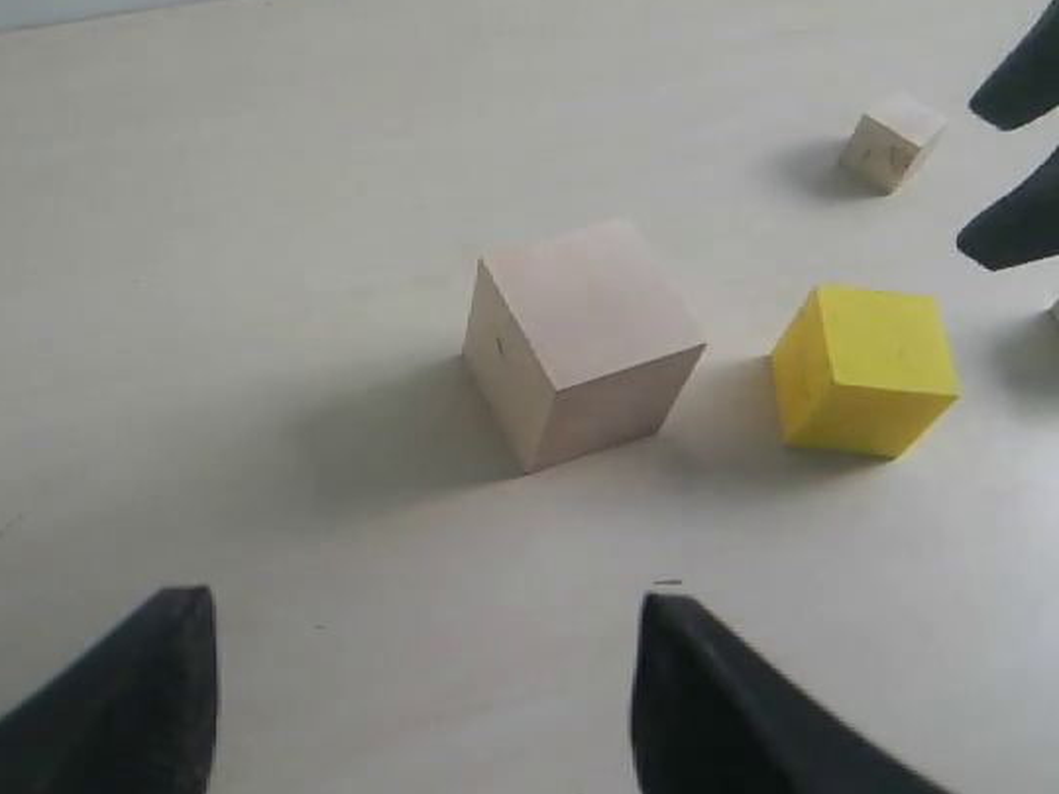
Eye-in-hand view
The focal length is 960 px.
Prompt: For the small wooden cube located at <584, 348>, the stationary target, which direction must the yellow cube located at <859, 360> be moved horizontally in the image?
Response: left

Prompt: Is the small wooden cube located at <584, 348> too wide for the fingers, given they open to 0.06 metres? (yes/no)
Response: Yes

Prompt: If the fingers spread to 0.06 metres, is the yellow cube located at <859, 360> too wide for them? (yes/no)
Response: Yes

